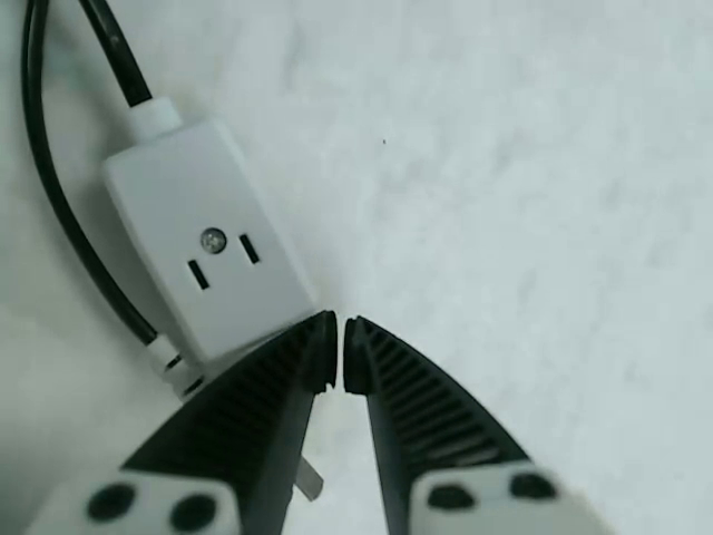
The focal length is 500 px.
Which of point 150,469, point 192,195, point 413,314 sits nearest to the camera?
point 150,469

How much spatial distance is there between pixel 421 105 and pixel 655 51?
73mm

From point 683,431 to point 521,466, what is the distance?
0.11 meters

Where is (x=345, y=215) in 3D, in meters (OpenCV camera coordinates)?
(-0.006, -0.014, 0.133)

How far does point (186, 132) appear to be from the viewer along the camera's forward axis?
110 mm

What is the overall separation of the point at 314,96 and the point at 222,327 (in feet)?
0.21

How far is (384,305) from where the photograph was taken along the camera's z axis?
136 millimetres

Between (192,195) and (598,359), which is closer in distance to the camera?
(192,195)

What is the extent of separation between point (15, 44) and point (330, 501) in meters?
0.14

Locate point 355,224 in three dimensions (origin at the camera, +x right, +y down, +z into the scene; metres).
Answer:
(-0.003, -0.012, 0.134)

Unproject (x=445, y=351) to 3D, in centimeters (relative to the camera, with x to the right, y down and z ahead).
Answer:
(2.1, 2.3, 14.0)

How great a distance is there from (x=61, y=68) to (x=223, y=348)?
0.08 m

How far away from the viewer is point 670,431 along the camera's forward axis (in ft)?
0.51

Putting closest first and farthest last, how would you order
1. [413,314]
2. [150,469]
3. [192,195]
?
[150,469] < [192,195] < [413,314]

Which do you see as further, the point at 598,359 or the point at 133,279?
the point at 598,359

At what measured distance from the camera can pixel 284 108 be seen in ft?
0.42

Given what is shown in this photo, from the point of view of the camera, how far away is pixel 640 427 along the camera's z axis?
15.2 cm

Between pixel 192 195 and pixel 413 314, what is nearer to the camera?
pixel 192 195

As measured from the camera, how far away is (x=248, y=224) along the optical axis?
11.3 centimetres

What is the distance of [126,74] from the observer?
0.11 meters

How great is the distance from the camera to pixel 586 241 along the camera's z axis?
0.14m

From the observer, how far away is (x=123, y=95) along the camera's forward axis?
4.83 inches

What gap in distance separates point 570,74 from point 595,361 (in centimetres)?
8.3
